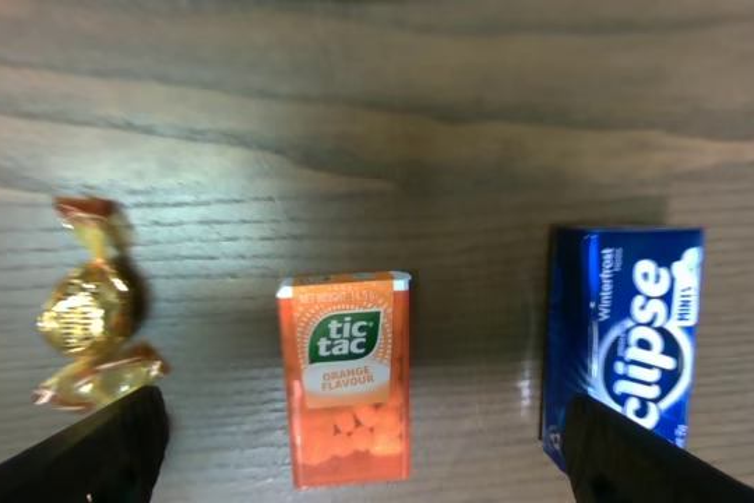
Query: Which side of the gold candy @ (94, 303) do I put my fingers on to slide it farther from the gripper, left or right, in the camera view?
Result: Right.
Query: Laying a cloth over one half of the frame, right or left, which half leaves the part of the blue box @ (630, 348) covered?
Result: Right.
